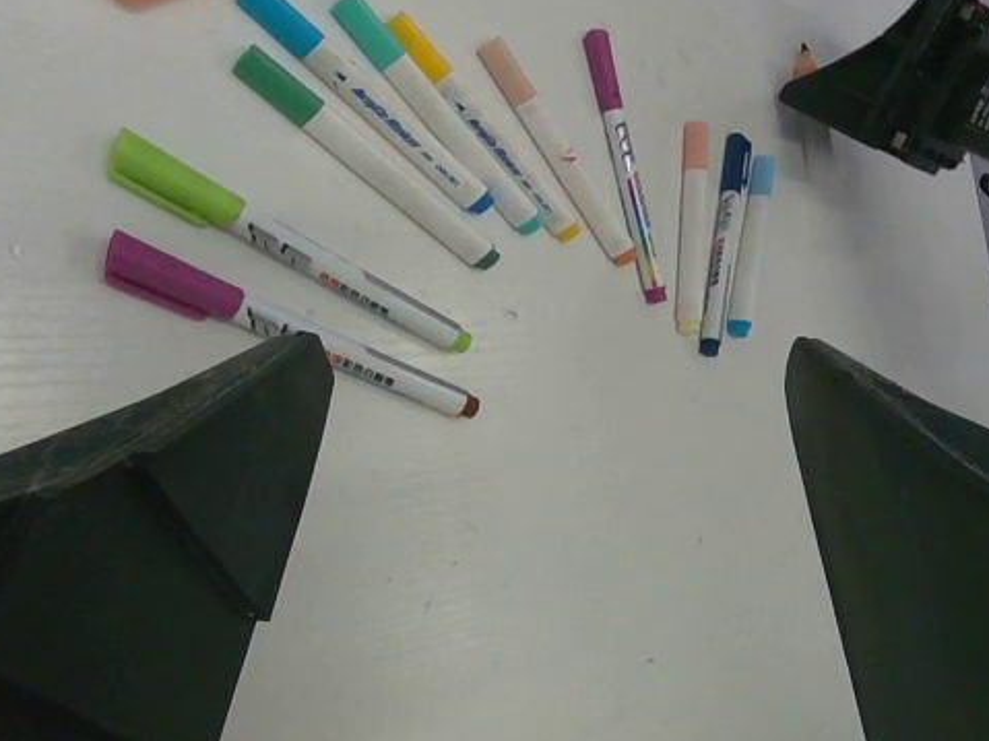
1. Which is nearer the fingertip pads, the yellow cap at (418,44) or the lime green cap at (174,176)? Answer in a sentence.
Of the two candidates, the yellow cap at (418,44) and the lime green cap at (174,176), the one nearest the TCP is the lime green cap.
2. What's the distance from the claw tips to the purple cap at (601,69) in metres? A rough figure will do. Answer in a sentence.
The separation between the fingertips and the purple cap at (601,69) measures 0.28 m.
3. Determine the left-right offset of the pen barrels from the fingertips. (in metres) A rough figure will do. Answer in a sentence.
The arm's lateral step to align the jaws with the pen barrels is 0.07 m left.
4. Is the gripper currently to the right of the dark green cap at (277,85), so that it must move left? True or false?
true
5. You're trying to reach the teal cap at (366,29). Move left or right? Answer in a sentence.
To reach the teal cap at (366,29), the hand has to go left.
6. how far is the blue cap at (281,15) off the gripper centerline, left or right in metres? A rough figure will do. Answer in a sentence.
Laterally, the blue cap at (281,15) lies away from the gripper tips by 0.10 m left.
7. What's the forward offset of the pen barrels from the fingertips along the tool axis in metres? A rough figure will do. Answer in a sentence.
The approach depth from the fingertips to the pen barrels is about 0.13 m.
